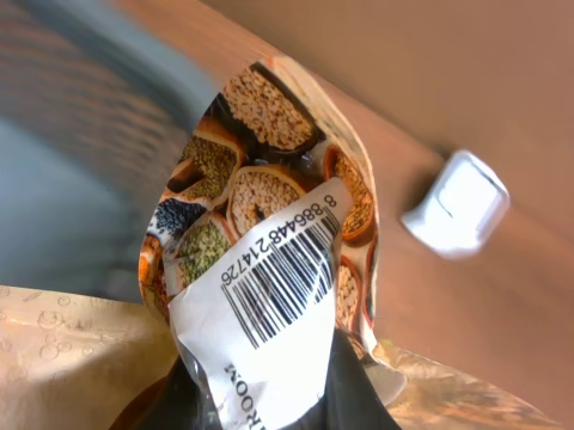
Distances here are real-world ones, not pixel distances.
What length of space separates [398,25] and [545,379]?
2.043ft

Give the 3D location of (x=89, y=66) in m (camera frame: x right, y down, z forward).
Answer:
(-0.251, -0.189, 0.475)

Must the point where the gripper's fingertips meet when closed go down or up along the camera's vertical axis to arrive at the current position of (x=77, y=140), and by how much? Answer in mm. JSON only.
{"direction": "up", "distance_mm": 123}

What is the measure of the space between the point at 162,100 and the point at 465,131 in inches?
18.09

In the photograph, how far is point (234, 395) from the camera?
62 millimetres

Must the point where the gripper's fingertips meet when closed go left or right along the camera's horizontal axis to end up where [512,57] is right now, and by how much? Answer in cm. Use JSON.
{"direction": "right", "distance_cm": 27.9}

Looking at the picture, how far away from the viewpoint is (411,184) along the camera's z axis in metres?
0.640

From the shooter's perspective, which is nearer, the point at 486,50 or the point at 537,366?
the point at 486,50

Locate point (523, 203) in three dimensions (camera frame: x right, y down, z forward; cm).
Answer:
(42.8, -2.1, 72.8)

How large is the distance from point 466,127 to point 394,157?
115 mm

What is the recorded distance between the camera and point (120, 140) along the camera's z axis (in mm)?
467

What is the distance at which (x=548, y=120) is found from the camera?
545 millimetres

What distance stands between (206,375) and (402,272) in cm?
57.5

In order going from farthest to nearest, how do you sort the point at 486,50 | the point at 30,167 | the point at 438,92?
1. the point at 438,92
2. the point at 486,50
3. the point at 30,167

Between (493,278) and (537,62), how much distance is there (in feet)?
1.156

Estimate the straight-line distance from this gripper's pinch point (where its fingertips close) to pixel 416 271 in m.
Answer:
0.561

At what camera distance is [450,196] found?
57.0cm

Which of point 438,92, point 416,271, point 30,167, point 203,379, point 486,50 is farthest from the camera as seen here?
point 416,271

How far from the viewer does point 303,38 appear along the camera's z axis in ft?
1.894

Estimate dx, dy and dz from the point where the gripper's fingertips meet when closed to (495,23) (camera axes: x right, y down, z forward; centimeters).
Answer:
(24.4, -25.2, 35.8)

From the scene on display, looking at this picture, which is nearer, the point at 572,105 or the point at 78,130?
the point at 78,130

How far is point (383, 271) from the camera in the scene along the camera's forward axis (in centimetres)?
58.9

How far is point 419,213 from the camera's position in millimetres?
602

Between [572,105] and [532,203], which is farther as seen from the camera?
[532,203]

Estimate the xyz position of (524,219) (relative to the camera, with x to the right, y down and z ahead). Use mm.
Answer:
(430, 8, 728)

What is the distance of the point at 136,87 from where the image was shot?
492 mm

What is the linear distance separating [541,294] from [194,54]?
27.79 inches
